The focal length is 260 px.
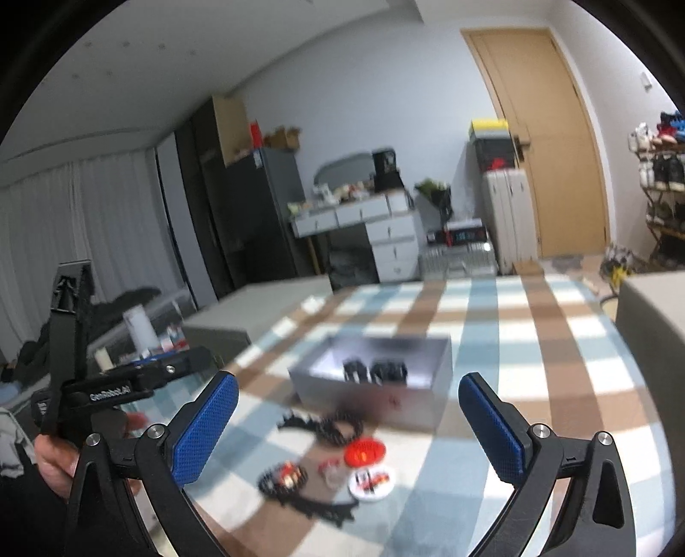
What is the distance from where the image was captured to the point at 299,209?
84.72 inches

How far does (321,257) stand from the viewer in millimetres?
2360

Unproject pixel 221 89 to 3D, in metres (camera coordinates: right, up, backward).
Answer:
(-1.412, 2.290, -1.975)

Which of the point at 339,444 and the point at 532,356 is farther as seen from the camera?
the point at 532,356

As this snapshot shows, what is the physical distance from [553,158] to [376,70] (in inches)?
65.86

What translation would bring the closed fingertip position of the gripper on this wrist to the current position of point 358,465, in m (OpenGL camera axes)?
(0.008, -0.126, -0.089)

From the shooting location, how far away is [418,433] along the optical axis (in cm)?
24.7

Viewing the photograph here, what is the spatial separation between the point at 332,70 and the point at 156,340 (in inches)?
101.45

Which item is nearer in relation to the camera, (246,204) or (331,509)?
(331,509)

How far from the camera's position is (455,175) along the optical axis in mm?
1847

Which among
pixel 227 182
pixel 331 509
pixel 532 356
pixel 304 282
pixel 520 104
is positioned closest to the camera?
pixel 331 509

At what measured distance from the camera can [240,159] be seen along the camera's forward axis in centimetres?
195.5

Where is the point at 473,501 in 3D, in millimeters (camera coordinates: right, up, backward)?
(102, -168, -151)

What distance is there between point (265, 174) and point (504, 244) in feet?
6.133

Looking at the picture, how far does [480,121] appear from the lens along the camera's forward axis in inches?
50.66

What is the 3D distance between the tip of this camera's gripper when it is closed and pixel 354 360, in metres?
0.216

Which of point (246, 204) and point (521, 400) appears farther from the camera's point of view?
point (246, 204)

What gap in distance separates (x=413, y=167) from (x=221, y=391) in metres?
2.240

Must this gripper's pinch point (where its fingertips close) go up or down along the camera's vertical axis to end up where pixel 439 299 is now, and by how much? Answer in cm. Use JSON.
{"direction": "up", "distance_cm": 3.1}

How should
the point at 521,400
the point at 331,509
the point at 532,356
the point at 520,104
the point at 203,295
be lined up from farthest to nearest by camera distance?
1. the point at 203,295
2. the point at 520,104
3. the point at 532,356
4. the point at 521,400
5. the point at 331,509

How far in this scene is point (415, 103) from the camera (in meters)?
1.708

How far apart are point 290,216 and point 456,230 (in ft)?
4.566

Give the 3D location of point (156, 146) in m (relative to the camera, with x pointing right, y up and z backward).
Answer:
(-2.624, 2.037, -2.418)

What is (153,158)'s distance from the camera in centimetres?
248.0

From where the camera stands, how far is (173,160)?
232.4 centimetres

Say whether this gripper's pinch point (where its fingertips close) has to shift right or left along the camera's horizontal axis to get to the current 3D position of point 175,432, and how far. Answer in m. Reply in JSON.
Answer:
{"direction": "left", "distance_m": 0.056}

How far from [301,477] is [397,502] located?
0.310 feet
